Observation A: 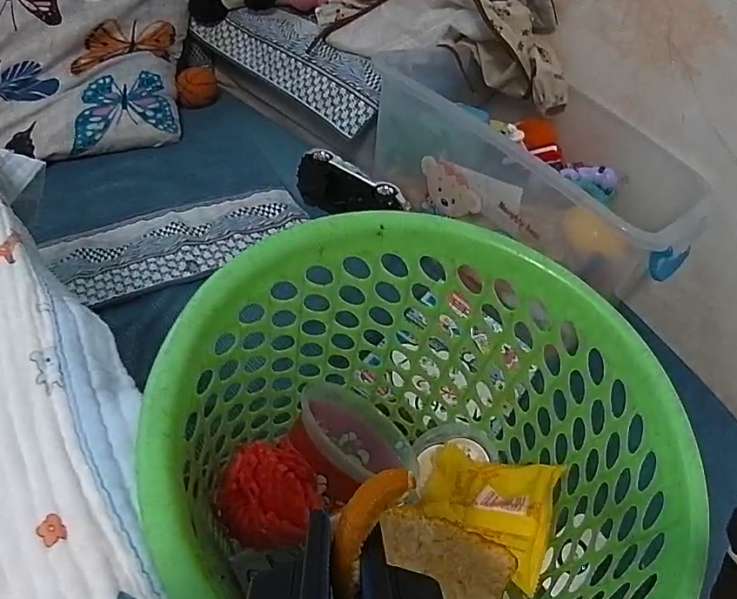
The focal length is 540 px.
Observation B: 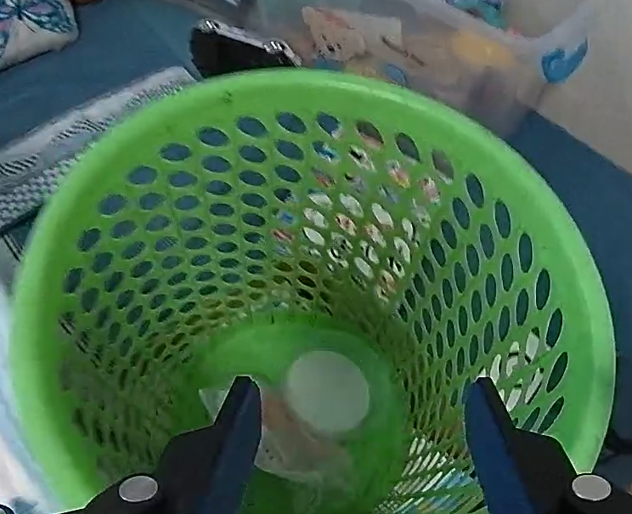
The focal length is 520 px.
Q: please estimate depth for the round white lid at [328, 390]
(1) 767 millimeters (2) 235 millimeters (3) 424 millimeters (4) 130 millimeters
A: 3
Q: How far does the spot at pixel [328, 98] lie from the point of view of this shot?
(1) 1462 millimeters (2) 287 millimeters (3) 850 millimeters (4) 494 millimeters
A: 2
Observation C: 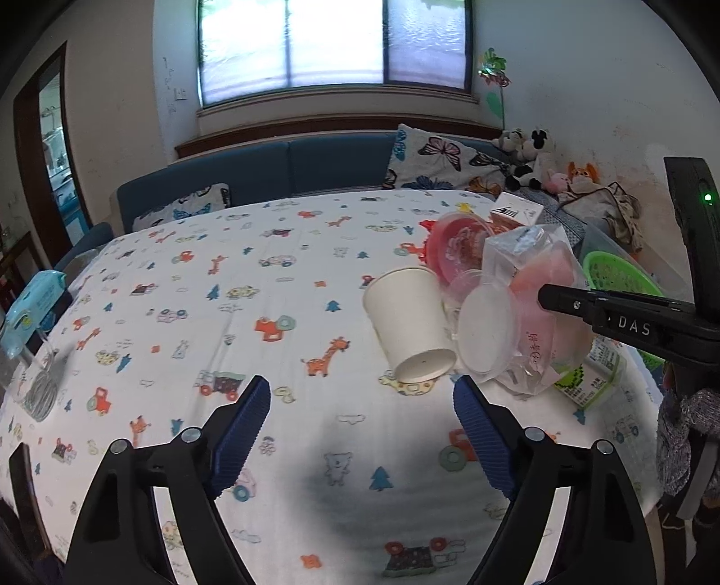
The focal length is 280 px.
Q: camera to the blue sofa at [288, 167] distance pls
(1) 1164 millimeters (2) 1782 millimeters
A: 1
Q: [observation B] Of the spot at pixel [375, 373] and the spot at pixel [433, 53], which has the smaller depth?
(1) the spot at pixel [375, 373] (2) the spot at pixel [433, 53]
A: 1
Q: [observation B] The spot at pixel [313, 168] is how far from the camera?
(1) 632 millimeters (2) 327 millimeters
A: 2
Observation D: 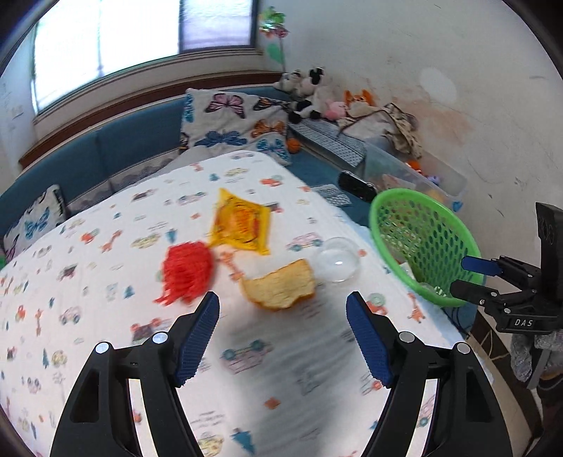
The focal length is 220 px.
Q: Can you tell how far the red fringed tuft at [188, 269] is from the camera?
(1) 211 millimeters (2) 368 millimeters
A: 1
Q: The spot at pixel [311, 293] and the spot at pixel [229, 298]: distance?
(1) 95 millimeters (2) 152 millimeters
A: 1
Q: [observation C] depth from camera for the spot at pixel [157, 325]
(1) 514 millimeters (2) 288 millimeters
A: 2
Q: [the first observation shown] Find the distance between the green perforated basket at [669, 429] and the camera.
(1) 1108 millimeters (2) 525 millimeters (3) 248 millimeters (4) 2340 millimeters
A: 3
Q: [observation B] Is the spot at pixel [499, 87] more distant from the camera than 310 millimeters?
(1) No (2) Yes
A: 2
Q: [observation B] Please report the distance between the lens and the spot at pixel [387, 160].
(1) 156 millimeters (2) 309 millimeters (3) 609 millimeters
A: 2
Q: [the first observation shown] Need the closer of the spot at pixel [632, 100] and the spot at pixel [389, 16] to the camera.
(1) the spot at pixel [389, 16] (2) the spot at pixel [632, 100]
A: 2
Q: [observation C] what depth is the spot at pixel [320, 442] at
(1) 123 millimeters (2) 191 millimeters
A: 2
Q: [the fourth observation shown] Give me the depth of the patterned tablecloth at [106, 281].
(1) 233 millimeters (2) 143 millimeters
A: 1
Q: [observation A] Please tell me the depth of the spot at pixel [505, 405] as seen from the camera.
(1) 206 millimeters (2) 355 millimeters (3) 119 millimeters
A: 2
